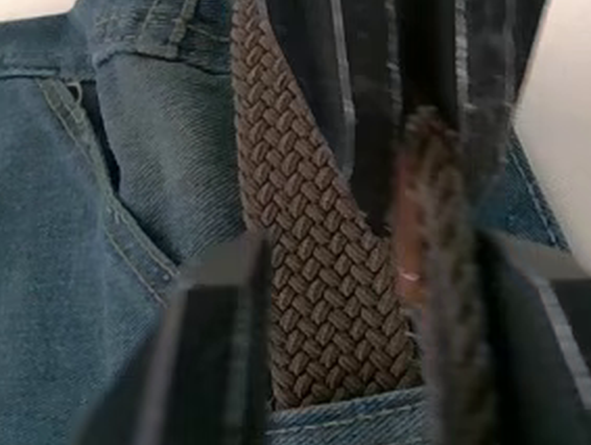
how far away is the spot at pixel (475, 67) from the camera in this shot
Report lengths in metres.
The depth is 0.090 m.

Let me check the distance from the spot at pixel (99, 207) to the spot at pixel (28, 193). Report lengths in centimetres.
Roughly 2.6 cm.

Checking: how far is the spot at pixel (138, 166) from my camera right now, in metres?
Depth: 0.210 m.

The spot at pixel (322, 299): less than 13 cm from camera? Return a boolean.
False

